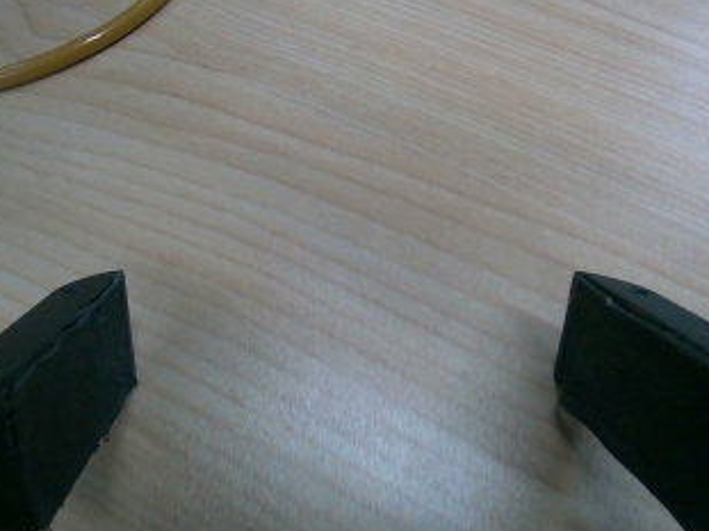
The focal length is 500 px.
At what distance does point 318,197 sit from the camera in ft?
0.390

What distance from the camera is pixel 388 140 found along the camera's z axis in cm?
12.9

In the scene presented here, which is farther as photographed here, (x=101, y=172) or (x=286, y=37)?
(x=286, y=37)

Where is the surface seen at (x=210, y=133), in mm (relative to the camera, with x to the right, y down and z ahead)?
(-37, -34, 125)

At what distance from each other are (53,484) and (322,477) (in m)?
0.045

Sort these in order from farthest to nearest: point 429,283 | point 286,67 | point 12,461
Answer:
1. point 286,67
2. point 429,283
3. point 12,461

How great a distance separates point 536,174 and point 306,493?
92 mm

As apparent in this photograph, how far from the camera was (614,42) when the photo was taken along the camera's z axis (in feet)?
0.507

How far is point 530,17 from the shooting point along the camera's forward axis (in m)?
0.157

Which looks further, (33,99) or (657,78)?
(657,78)

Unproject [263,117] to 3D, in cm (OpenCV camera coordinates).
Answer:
(-2.4, -3.9, 12.9)

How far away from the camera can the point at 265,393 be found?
96 millimetres

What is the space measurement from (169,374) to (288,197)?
4.9 cm

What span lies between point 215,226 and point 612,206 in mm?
95

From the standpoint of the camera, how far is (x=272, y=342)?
0.101m

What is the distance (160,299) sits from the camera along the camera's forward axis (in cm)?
10.3

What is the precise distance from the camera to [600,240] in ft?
0.394

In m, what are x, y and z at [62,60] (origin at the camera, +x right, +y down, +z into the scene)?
(-0.082, -0.058, 0.131)

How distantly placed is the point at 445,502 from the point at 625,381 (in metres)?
0.037

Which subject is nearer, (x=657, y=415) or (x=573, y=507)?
(x=657, y=415)

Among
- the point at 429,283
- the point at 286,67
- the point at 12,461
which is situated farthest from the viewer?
the point at 286,67

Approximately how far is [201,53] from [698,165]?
0.135 meters

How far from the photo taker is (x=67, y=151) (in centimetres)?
11.9
